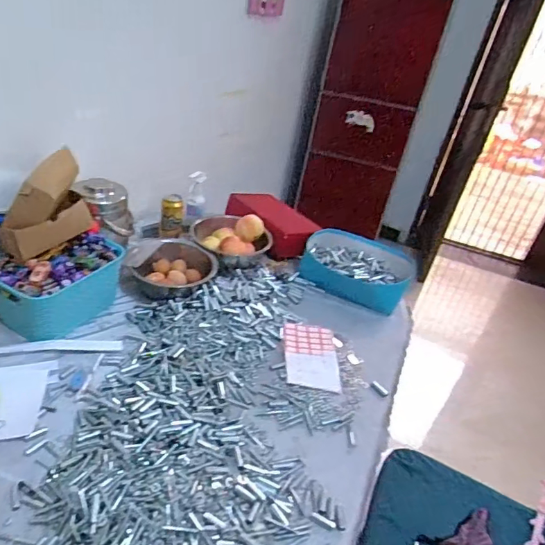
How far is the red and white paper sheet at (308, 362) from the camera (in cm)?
107.4
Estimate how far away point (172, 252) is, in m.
1.15
